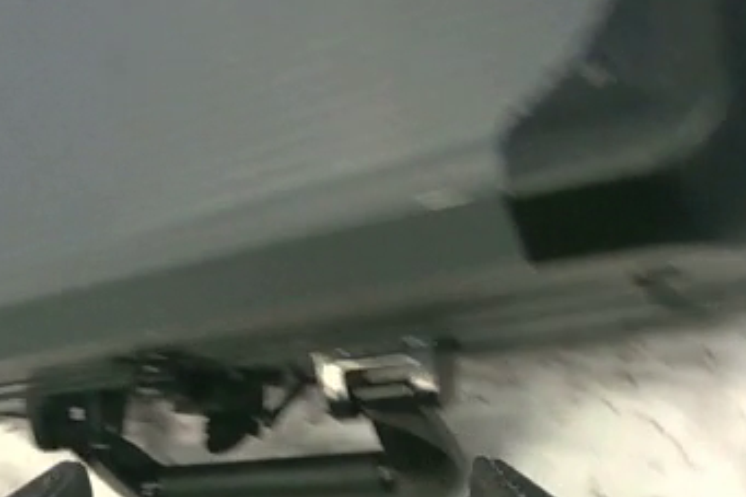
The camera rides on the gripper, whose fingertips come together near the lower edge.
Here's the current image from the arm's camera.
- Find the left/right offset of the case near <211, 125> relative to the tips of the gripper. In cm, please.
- Left: 1.7 centimeters
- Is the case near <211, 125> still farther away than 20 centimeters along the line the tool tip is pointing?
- No
